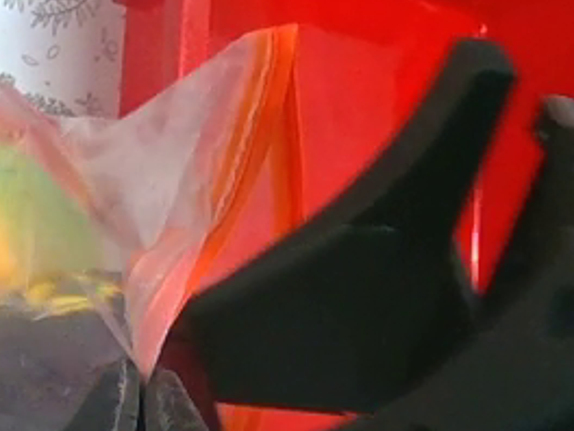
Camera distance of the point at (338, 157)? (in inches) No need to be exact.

approximately 19in

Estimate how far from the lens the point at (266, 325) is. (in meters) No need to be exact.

approximately 0.21m

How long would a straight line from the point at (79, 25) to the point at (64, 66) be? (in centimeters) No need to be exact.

approximately 2cm

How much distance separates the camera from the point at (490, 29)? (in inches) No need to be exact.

approximately 22in

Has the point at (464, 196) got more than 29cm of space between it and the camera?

no

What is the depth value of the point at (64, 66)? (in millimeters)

approximately 372mm

